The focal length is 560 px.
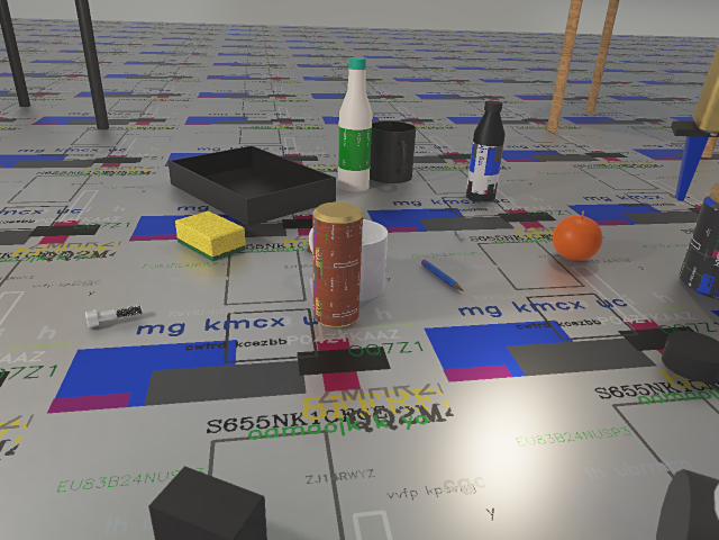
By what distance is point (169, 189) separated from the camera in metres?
1.02

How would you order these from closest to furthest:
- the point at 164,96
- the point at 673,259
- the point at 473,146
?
the point at 673,259
the point at 473,146
the point at 164,96

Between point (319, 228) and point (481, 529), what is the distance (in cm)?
31.8

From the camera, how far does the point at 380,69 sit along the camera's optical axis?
253.9 cm

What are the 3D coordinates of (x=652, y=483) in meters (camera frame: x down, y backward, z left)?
(0.171, -0.451, -0.235)

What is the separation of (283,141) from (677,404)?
1.05 meters

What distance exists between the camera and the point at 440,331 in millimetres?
637

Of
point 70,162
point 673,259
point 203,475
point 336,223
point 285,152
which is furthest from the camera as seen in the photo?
point 285,152

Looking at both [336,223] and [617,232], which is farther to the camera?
[617,232]

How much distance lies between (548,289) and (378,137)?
483mm

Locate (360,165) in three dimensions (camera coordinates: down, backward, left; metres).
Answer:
(-0.190, -1.028, -0.001)

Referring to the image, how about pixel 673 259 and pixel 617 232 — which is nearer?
pixel 673 259

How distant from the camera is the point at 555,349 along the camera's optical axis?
0.61 m

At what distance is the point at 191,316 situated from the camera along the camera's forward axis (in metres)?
0.65

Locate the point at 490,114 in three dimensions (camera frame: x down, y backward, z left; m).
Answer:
(-0.268, -0.967, -0.225)

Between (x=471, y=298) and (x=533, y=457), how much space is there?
264 mm

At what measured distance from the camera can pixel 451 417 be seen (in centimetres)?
51.0

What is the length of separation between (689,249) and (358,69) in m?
0.58

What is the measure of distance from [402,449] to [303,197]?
0.56 meters

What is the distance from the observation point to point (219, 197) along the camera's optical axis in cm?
92.6

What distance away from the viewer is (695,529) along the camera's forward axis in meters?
0.21

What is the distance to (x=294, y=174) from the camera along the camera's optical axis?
41.65 inches

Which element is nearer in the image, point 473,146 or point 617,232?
point 617,232
